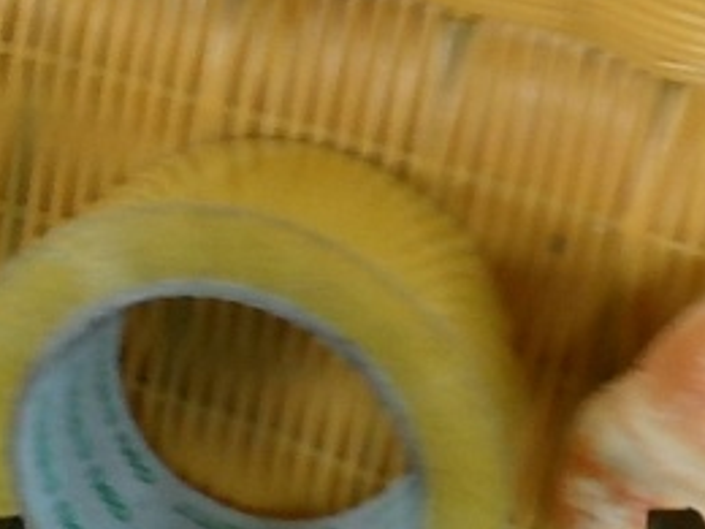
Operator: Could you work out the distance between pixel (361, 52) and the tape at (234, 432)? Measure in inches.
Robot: Approx. 3.8 inches.
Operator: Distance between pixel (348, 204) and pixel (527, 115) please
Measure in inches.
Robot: Approx. 1.8 inches.
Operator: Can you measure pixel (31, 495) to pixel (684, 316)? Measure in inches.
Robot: Approx. 5.3 inches.
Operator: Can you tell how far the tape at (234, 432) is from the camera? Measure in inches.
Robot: Approx. 10.0 inches.
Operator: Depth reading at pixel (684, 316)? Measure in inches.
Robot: Approx. 8.1 inches.
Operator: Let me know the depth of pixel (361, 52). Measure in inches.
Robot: Approx. 8.5 inches.
